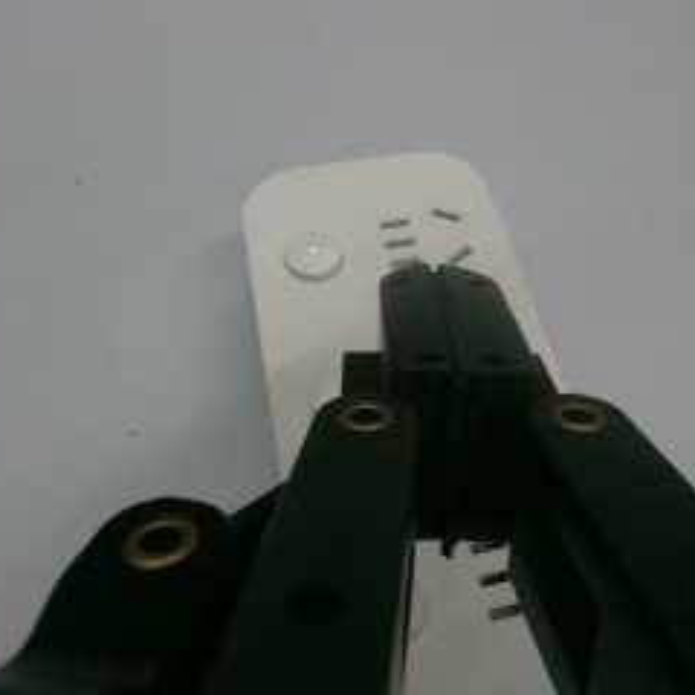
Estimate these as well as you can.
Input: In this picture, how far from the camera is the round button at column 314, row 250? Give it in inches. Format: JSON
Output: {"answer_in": 6.2}
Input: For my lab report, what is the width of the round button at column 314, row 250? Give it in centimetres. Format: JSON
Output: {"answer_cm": 1.4}
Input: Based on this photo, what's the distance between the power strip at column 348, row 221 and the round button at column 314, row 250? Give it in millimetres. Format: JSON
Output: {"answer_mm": 14}
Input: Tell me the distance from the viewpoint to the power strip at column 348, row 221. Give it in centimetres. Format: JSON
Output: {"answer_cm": 16.5}
